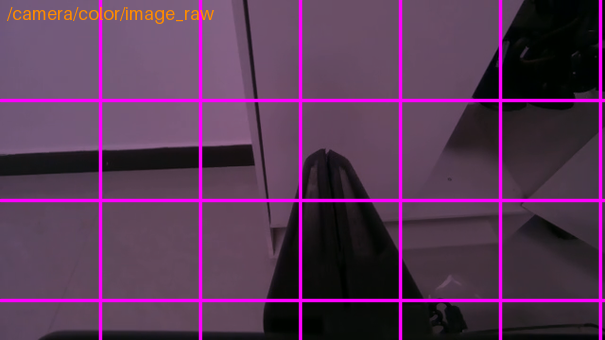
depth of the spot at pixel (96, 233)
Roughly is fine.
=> That's 63 cm.
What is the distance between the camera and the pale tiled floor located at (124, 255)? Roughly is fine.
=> 60 cm, roughly.
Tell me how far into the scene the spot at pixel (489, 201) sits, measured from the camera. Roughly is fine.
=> It's roughly 55 cm from the lens.
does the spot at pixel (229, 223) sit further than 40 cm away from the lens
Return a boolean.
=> true
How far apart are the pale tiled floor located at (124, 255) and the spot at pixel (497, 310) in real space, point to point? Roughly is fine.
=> Just about 73 cm.
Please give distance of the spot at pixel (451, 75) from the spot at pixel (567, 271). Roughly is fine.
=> It comes to 59 cm.
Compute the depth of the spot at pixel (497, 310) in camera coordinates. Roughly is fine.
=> Looks like 57 cm.
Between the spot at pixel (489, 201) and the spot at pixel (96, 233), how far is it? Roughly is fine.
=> 77 cm or so.
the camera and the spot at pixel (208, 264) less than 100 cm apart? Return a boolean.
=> true
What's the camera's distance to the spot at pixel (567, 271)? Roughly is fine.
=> Roughly 62 cm from the viewpoint.
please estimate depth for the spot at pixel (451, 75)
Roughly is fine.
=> Looks like 30 cm.
